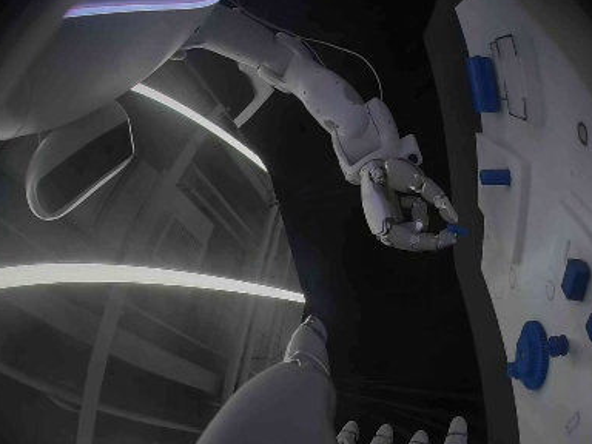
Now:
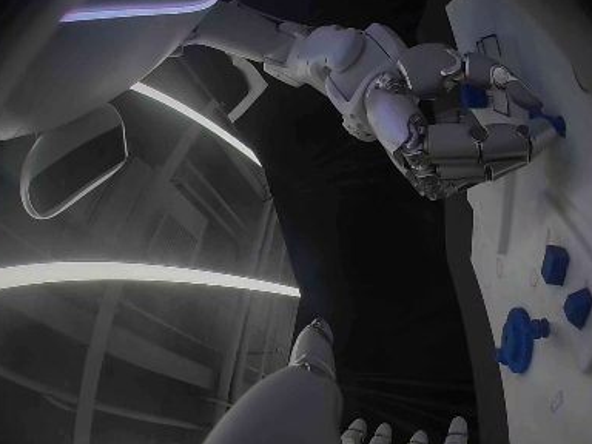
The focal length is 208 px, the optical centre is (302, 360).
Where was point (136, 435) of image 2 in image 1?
[139, 437]
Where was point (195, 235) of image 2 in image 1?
[200, 239]
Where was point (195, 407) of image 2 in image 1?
[198, 411]
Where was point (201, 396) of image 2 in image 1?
[204, 401]
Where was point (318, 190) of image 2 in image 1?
[324, 196]
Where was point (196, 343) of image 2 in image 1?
[200, 347]
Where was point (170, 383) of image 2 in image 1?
[174, 386]
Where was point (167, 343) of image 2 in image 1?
[171, 346]
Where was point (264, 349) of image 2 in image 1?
[268, 354]
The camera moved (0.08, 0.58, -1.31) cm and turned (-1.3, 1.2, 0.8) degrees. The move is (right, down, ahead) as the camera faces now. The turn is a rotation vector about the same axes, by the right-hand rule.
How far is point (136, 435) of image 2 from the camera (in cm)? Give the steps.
Same point in image 1: (139, 437)
Lens distortion: too large to triangulate
Estimated depth ~ 203.0 cm
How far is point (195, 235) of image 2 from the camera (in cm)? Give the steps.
Same point in image 1: (200, 239)
Lens distortion: too large to triangulate
Estimated depth ~ 212.8 cm
